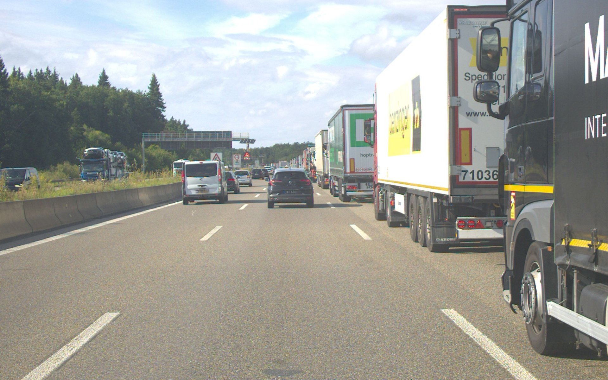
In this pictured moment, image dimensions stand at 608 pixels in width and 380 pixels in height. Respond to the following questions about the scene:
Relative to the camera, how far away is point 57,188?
31.8 metres

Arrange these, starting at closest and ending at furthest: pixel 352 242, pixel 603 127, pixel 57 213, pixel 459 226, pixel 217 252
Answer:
pixel 603 127, pixel 459 226, pixel 217 252, pixel 352 242, pixel 57 213

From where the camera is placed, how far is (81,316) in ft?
36.7

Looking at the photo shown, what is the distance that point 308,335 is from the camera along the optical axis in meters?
9.97

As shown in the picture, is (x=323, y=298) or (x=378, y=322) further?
(x=323, y=298)

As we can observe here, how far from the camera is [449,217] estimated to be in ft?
62.4

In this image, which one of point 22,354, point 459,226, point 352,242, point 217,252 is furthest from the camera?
point 352,242

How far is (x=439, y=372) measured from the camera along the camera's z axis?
822cm

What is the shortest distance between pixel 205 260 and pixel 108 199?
21.7m

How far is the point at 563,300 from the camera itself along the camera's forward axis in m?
8.07

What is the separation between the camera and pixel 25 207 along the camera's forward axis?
27.3 metres

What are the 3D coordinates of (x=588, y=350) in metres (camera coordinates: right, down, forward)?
(2.11, 1.20, 7.99)

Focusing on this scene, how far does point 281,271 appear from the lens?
15932 mm

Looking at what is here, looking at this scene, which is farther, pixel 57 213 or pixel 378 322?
pixel 57 213

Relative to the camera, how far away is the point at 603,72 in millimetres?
6711

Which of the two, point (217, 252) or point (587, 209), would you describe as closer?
point (587, 209)

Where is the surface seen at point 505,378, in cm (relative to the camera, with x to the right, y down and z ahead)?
(150, 140, 799)

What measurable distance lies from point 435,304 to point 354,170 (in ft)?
106

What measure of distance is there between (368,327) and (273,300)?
226cm

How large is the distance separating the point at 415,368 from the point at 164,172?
51.1 meters

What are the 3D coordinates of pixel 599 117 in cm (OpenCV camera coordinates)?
(188, -43, 687)

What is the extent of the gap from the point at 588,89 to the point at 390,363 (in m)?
2.71

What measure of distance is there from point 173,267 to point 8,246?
630 cm
